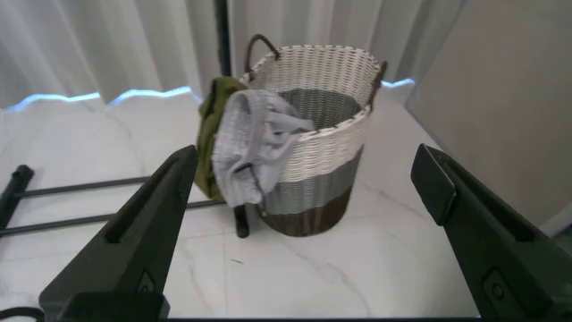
Input: How long would a straight line from the spot at pixel (446, 285) to the spot at pixel (540, 42) be? In cm, please. Leave out the unit.
Output: 80.0
Input: Need the farther of the spot at pixel (38, 72) and the spot at pixel (534, 66) from the camera.
Output: spot at pixel (38, 72)
Input: Distance of the spot at pixel (462, 295) from the lens? In cm, please. Leave out the unit.
Output: 80.9
Input: The spot at pixel (446, 285) or the spot at pixel (312, 147): which one is farther away from the camera?
Output: spot at pixel (446, 285)
Input: Could you check which is nearer to the camera, the spot at pixel (158, 65) or the spot at pixel (540, 42)?
Output: spot at pixel (540, 42)
